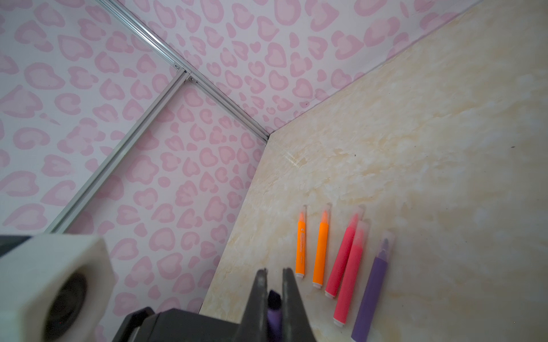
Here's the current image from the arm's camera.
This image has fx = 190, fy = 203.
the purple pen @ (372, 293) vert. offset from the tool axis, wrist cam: 0.142 m down.
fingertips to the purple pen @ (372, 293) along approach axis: 0.083 m.
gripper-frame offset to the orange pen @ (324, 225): 0.096 m to the right, 0.147 m down and 0.204 m forward.
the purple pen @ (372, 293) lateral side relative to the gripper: Right.
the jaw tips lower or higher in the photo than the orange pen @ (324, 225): Lower.
